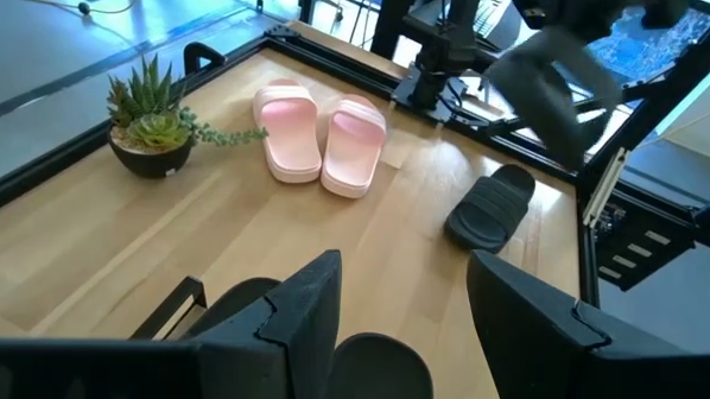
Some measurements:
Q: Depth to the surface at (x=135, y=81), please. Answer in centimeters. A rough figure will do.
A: 51
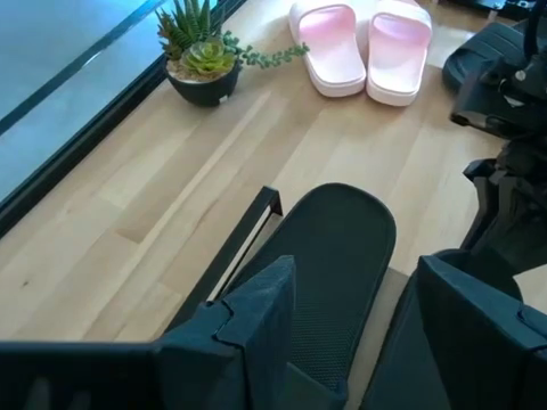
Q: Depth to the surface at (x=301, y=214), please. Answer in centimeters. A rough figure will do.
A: 26
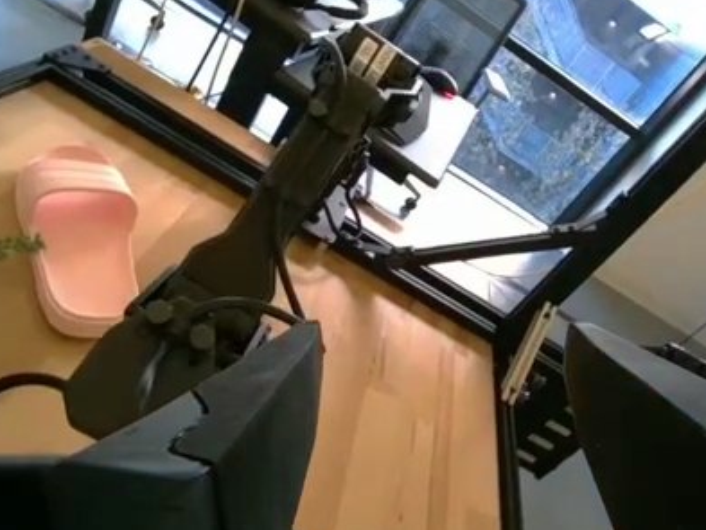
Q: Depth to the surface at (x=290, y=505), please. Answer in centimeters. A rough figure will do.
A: 9
